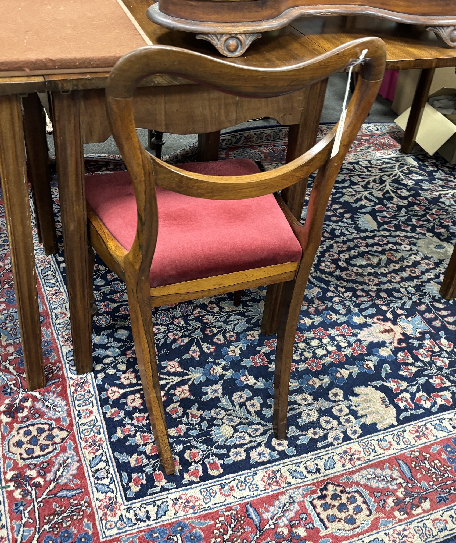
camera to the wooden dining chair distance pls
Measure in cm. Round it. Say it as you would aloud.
one hundred eighty-eight centimetres
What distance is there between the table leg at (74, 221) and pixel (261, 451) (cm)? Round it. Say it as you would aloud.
sixty-nine centimetres
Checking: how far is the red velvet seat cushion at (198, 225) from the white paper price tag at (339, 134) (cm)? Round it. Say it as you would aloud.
thirty-eight centimetres
